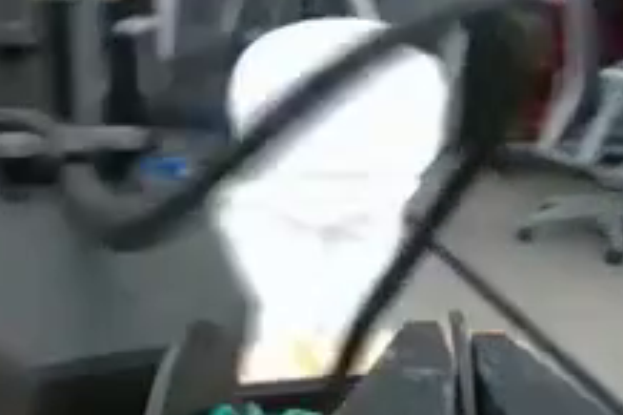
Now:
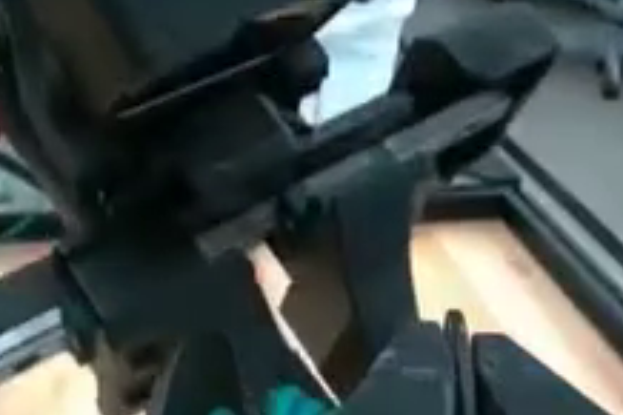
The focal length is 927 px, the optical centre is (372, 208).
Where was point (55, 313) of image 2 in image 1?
moved
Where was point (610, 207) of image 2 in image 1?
[620, 378]
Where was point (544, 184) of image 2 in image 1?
[553, 356]
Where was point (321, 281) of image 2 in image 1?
moved
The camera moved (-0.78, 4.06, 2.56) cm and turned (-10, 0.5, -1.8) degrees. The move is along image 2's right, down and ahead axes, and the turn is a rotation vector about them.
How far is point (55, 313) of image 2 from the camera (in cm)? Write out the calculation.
Match in image 1: it moved, so can't triangulate
Depth ≈ 18.4 cm
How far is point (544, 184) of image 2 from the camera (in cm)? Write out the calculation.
Match in image 1: (553, 356)
Lens distortion: small
With the camera's turn undone = (553, 356) rotated by (10, -0.5, 1.8) degrees = (540, 198)
Shift in y = 198 − 184 = 14 px
Pixels from centre = 198 − 208 = -10 px
Depth = (focal length × move down − pixels from centre × move ahead) / shift = (927 × 4.06 − (-10) × 2.56) / 14 = (3763.62 − (-25.6)) / 14 = 3789.22 / 14 = 270.7 cm
